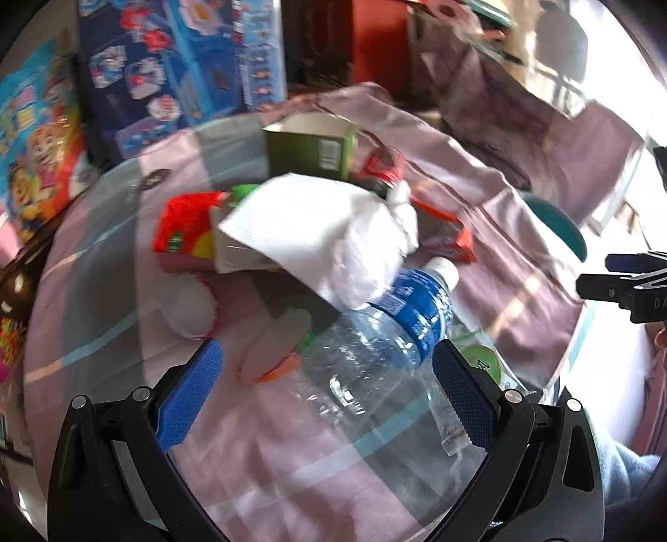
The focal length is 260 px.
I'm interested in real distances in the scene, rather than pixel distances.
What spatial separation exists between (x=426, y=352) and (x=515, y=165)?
59.8 cm

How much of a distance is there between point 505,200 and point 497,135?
0.403m

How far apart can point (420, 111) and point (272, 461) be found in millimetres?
889

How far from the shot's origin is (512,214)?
11.30 inches

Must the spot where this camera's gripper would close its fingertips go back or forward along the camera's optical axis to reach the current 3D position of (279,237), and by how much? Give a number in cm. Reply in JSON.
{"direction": "forward", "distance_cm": 4.0}

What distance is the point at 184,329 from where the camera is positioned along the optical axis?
0.626ft

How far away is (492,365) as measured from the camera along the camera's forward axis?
0.148 meters

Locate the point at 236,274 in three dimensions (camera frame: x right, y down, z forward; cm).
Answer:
(-8.9, 0.4, 24.7)

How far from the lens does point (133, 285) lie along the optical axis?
0.794ft

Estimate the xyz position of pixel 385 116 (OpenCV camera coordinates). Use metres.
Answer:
(0.126, -0.324, 0.457)

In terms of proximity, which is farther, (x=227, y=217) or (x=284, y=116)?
(x=284, y=116)

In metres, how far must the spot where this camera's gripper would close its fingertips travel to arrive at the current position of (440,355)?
0.060

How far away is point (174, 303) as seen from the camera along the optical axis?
203 mm

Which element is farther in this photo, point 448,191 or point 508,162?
point 508,162

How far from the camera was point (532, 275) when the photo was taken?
23.5 cm

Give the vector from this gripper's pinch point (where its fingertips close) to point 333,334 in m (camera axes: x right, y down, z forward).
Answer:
(0.007, 0.018, 0.075)

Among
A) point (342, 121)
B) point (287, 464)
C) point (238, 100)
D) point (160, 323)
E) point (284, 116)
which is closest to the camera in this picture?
point (287, 464)

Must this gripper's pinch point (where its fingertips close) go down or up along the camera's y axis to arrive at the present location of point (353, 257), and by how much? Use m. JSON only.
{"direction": "up", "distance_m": 0.042}

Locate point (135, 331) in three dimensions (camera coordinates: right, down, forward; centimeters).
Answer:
(-19.5, 6.2, 20.5)

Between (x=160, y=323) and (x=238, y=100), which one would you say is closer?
(x=160, y=323)

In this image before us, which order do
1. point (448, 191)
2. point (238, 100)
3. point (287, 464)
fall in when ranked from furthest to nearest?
point (238, 100)
point (448, 191)
point (287, 464)

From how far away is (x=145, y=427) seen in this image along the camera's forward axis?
0.047 metres

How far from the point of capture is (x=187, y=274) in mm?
216

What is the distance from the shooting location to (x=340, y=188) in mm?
235

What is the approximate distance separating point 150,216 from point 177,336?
23.1 cm

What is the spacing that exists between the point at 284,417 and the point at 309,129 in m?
0.282

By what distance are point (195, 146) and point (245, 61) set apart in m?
0.213
